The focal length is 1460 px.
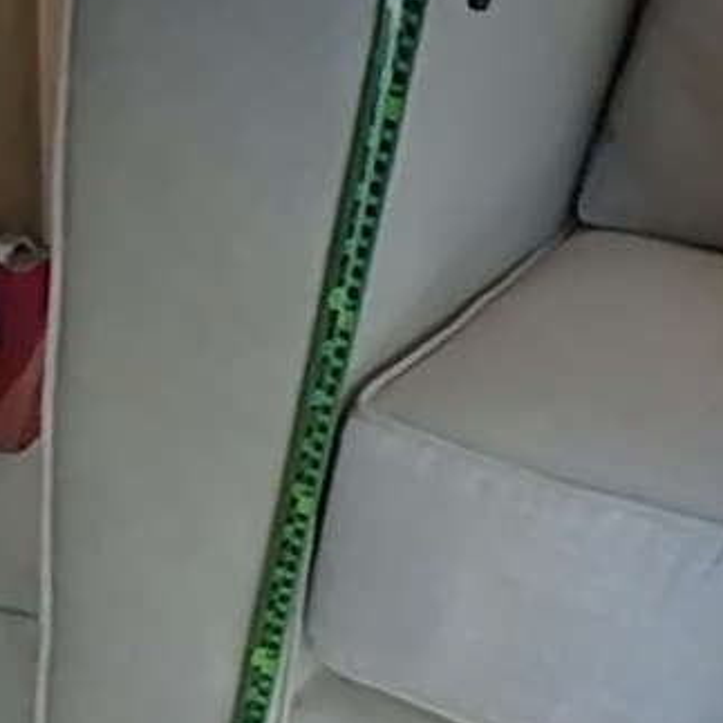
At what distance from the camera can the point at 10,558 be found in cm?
150.4

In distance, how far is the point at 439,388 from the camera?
717mm

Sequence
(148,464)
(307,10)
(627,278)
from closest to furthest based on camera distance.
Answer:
(307,10), (148,464), (627,278)

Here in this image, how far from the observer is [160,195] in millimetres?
681

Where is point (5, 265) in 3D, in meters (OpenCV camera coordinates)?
(-0.407, -0.110, 1.671)

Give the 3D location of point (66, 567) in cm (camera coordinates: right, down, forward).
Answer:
(-15.8, 11.0, 77.0)

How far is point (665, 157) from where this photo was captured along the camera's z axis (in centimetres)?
94.1

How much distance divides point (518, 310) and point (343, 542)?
0.675 ft

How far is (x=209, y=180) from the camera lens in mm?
676

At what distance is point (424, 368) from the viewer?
74.0 cm

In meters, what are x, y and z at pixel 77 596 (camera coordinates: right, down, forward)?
(-0.153, 0.126, 0.774)

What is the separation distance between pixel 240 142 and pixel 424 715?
297 millimetres

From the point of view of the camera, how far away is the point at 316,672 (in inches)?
29.56

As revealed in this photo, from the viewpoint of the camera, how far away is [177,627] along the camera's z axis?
76.1 centimetres

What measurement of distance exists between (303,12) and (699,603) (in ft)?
1.02

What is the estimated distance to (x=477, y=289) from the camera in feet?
2.83

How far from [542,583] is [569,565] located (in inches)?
0.63

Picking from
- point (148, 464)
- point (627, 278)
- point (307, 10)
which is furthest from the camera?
point (627, 278)

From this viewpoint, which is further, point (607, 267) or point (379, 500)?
point (607, 267)

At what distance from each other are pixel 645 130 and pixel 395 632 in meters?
0.40

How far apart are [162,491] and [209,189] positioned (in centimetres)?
15.3

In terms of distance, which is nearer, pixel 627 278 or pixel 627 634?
pixel 627 634

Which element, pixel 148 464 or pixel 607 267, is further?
pixel 607 267
